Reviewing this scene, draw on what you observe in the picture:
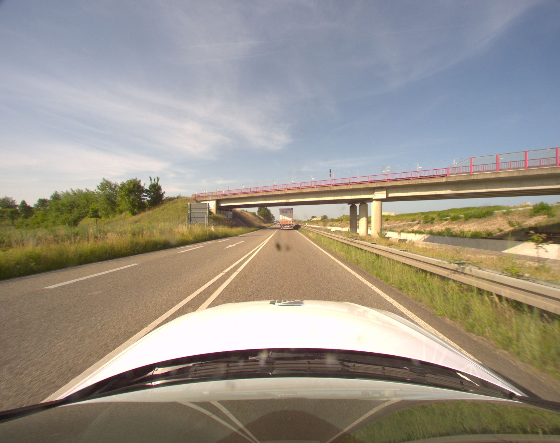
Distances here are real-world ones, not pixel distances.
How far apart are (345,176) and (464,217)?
46.7 meters

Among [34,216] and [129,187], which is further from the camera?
[34,216]

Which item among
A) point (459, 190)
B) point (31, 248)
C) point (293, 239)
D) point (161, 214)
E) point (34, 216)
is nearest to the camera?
point (31, 248)

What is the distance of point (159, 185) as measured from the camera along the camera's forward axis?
42.5 metres

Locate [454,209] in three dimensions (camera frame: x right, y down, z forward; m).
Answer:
(58.75, -3.75, 72.32)

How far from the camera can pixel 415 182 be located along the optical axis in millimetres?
25088

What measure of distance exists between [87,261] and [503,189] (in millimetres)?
34660

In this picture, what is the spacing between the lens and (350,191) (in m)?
30.2

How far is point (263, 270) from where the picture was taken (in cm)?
666

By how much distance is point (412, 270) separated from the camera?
551cm

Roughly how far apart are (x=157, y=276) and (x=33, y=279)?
3.66 metres

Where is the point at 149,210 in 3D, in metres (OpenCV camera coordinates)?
(-26.20, -1.93, 40.94)

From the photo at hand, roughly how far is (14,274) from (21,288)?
7.48 feet

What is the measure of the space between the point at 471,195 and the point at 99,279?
36703 millimetres

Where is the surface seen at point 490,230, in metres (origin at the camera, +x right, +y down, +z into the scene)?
(43.29, 2.14, 43.88)

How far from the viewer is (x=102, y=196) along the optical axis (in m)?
46.6

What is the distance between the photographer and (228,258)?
29.6ft

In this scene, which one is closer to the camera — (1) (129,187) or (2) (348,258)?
(2) (348,258)

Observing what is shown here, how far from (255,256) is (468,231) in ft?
190

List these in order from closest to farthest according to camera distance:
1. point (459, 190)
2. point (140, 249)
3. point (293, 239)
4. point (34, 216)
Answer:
point (140, 249) < point (293, 239) < point (459, 190) < point (34, 216)

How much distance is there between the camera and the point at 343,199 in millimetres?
30759

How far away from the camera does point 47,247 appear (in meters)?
7.82
